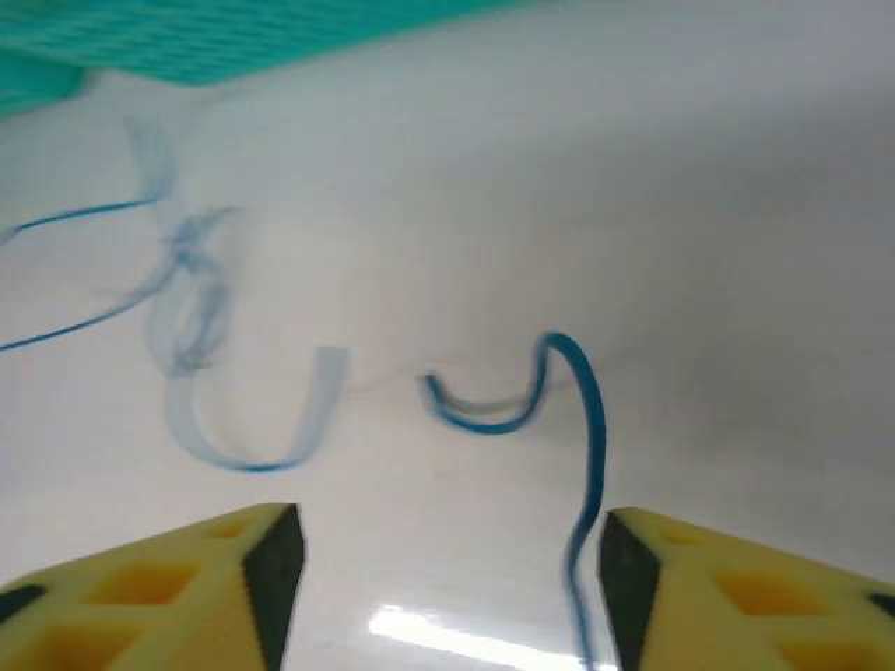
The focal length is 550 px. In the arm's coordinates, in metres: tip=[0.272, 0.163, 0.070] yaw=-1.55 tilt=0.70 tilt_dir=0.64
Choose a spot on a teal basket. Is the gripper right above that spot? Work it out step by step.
Teal basket: pixel (193, 42)
Where the gripper would land: (553, 477)
Error right in the image ≈ -0.102 m
Error up in the image ≈ 0.132 m
Image right, in the arm's axes = (cos(yaw), sin(yaw)) = (cos(-1.55), sin(-1.55)) = (0.021, -1.000)
Image up, in the arm's axes = (-sin(yaw), cos(yaw)) = (1.000, 0.021)
Move = error right × image right + error up × image up = -0.102 × (0.021, -1.000) + 0.132 × (1.000, 0.021) = (0.130, 0.105) m
Target = tip + move = (0.272, 0.163) + (0.130, 0.105) = (0.402, 0.268) m
Distance to move = √(0.130² + 0.105²) = 0.167 m
Lined up (within 0.02 m)? 0.167 ≥ 0.02, so no
